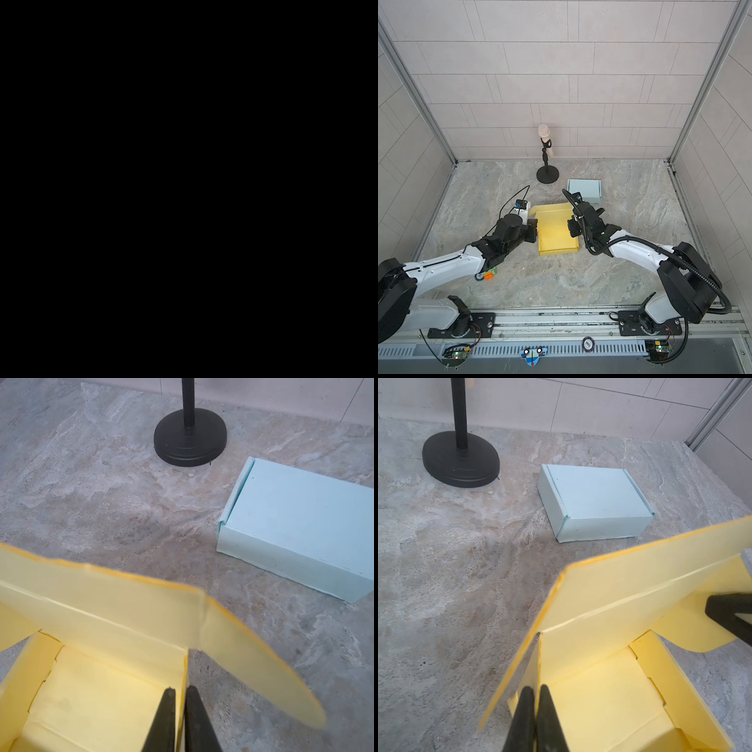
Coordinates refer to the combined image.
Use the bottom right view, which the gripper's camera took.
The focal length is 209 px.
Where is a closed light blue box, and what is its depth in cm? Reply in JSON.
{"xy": [593, 502], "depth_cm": 29.7}
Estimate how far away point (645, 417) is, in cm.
53.0
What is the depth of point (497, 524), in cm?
29.2
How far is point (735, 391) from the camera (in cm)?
52.7
